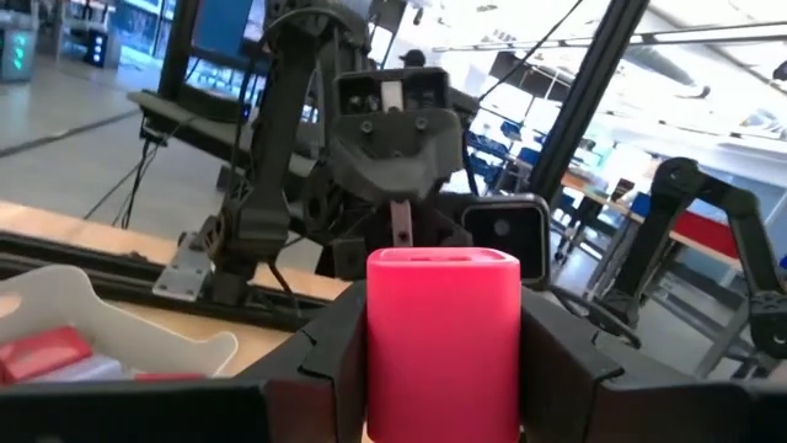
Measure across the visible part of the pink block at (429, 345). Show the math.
Physical size ≈ 3.1 cm
Endpoints: (368, 345), (518, 345)
Size in the image = 518 − 368 = 150 px
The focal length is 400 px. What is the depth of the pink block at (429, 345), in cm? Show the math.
Depth = focal length × physical size ÷ size in the image = 400 × 3.1 ÷ 150 = 8.3 cm
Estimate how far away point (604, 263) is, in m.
3.980
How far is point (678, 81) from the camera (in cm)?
451.6
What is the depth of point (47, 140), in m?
2.832
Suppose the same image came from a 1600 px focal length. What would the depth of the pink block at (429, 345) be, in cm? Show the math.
Depth = focal length × physical size ÷ size in the image = 1600 × 3.1 ÷ 150 = 33.1 cm
